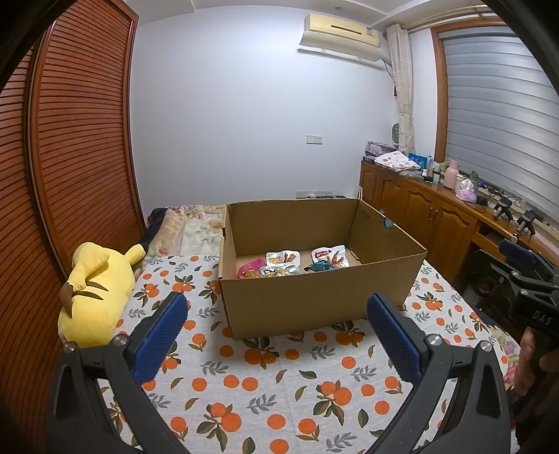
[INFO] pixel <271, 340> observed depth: 0.28m
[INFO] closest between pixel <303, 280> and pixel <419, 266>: pixel <303, 280>
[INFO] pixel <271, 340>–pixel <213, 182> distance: 1.99m
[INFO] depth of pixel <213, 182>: 2.05m
